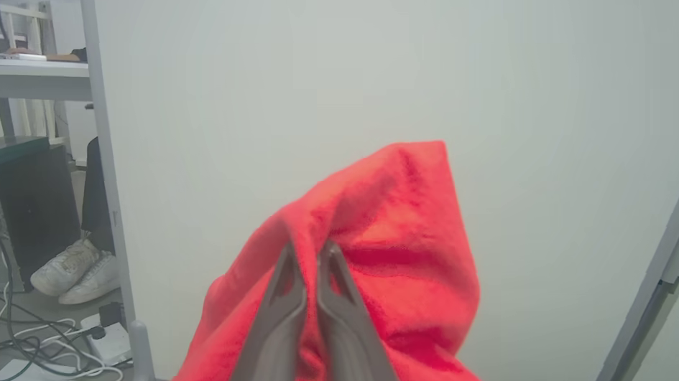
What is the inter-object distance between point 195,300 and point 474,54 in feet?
2.231

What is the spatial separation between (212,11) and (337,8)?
0.193m

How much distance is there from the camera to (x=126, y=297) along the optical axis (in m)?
0.736

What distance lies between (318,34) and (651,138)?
1.685 ft

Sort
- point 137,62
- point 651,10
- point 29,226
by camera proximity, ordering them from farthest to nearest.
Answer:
point 29,226 > point 137,62 > point 651,10

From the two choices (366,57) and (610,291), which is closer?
(366,57)

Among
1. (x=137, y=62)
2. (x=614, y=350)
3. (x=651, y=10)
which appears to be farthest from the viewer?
(x=614, y=350)

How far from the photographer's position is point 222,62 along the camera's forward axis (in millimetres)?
563

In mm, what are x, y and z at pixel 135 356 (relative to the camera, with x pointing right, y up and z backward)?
(-464, -380, -765)

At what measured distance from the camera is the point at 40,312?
1.052m

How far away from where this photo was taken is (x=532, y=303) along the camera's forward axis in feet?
2.097

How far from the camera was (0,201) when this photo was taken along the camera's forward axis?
39.99 inches

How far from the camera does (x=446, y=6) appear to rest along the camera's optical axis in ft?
1.681

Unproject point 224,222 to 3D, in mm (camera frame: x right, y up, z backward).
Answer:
(-215, -62, -653)

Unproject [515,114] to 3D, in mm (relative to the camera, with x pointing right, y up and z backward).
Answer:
(262, 113, -550)

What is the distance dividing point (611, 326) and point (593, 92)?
413 millimetres

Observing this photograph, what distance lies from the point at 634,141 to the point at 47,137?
166.9cm

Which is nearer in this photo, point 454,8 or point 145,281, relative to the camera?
point 454,8

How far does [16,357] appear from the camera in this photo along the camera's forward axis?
87.0 cm

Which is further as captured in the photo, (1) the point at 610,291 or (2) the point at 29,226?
(2) the point at 29,226

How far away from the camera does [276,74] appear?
22.16 inches

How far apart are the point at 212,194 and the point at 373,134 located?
306mm

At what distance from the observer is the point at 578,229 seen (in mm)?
591
